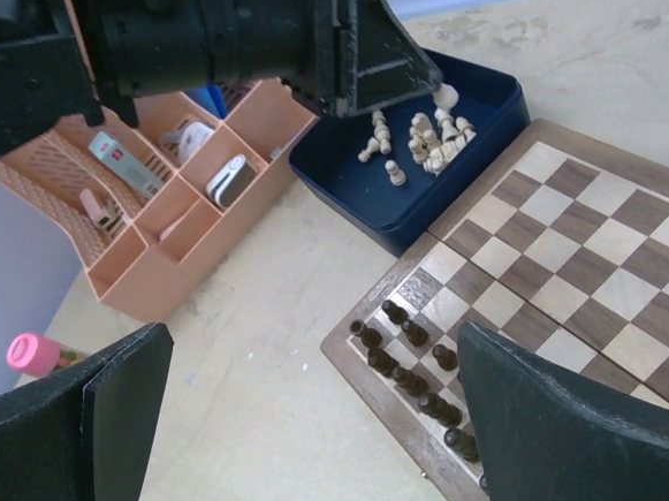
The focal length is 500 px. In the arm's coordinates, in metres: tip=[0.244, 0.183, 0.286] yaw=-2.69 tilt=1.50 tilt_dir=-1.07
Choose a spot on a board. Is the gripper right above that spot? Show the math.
Board: at (618, 264)
Spot straight below the gripper: (520, 491)
Offset right in the picture ≈ 0.104 m
Offset up in the picture ≈ 0.136 m
Picture right, in the arm's axes = (cos(yaw), sin(yaw)) = (cos(-2.69), sin(-2.69)) = (-0.900, -0.436)
Picture up, in the arm's axes = (-sin(yaw), cos(yaw)) = (0.436, -0.900)
Move = offset right × picture right + offset up × picture up = 0.104 × (-0.900, -0.436) + 0.136 × (0.436, -0.900) = (-0.034, -0.168) m
Goal = tip + move = (0.244, 0.183) + (-0.034, -0.168) = (0.210, 0.015) m
Length of the move = √((-0.034)² + (-0.168)²) = 0.171 m
Lined up (within 0.02 m)? 0.171 ≥ 0.02, so no
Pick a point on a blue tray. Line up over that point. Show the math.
Blue tray: at (489, 93)
Spot straight below the gripper: (520, 491)
Offset right in the picture ≈ 0.056 m (as if seen from straight overhead; perspective puts the point's pixel left of the landing spot)
Offset up in the picture ≈ 0.355 m
Picture right, in the arm's axes = (cos(yaw), sin(yaw)) = (cos(-2.69), sin(-2.69)) = (-0.900, -0.436)
Picture up, in the arm's axes = (-sin(yaw), cos(yaw)) = (0.436, -0.900)
Move = offset right × picture right + offset up × picture up = 0.056 × (-0.900, -0.436) + 0.355 × (0.436, -0.900) = (0.104, -0.344) m
Goal = tip + move = (0.244, 0.183) + (0.104, -0.344) = (0.348, -0.161) m
Length of the move = √(0.104² + (-0.344)²) = 0.359 m
Lined up already (within 0.02 m)? 0.359 ≥ 0.02, so no
